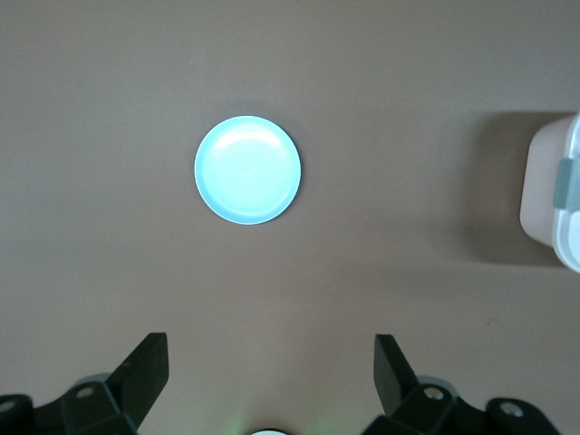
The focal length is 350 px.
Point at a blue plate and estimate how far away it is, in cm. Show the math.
Location: (246, 168)
Edges: (209, 132), (285, 208)
Size in the image = sqrt((285 - 209)**2 + (208 - 132)**2) = 107 px
Physical size ~ 18.7 cm
Distance = focal length * physical size / size in the image = 350 * 18.7 / 107 = 61.2 cm
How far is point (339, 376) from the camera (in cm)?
67.2
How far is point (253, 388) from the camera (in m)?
0.69
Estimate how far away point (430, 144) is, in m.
0.59
